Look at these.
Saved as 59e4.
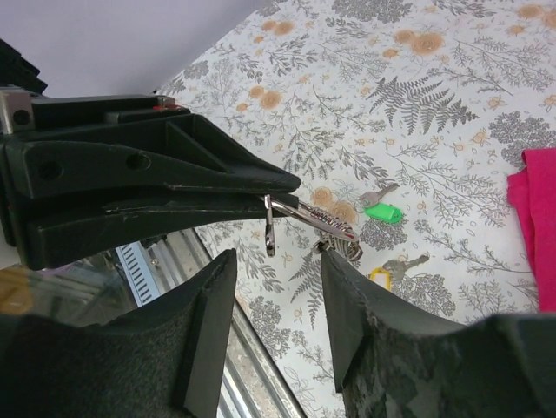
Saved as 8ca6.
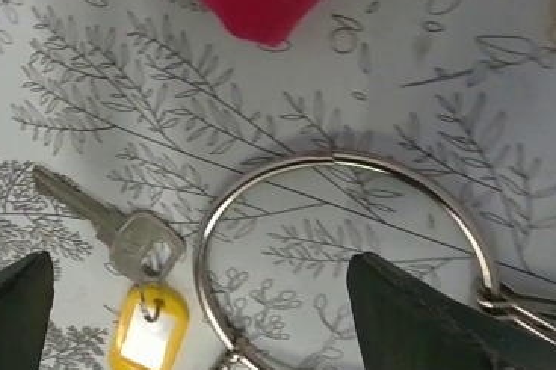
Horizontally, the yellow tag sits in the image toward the left.
